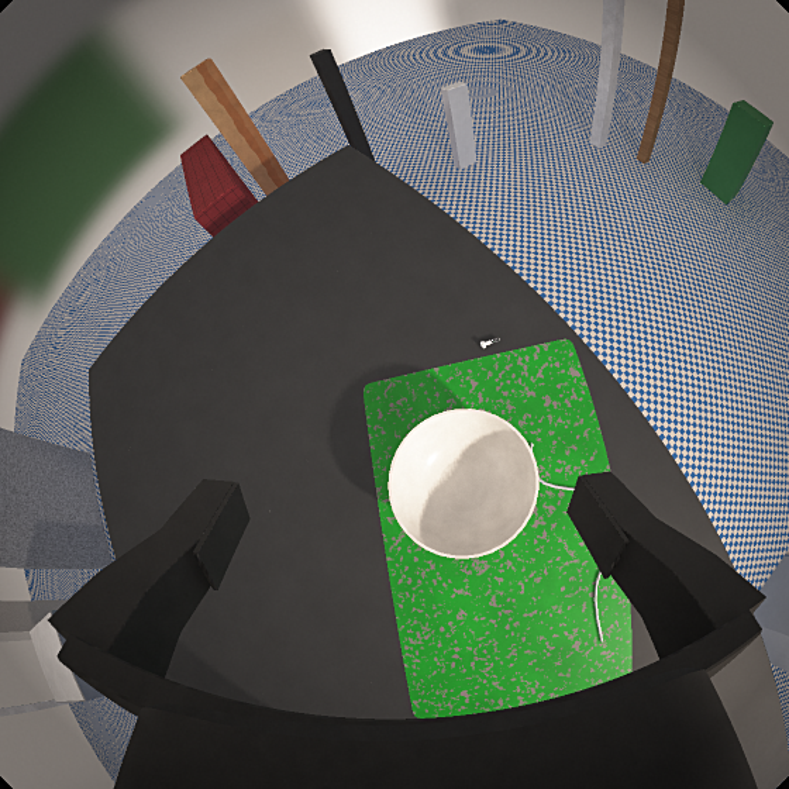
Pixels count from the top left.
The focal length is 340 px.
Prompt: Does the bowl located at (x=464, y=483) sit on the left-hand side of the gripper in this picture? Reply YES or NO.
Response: NO

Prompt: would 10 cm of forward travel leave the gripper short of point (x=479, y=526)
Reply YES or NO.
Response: YES

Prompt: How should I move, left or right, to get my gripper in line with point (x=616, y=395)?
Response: It's right for point (x=616, y=395).

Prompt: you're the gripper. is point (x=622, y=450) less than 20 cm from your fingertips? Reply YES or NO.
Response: NO

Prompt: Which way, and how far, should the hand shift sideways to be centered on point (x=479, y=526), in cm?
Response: I'd say 9.3 cm to the right.

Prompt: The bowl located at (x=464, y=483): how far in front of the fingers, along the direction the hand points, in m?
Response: 0.251 m.

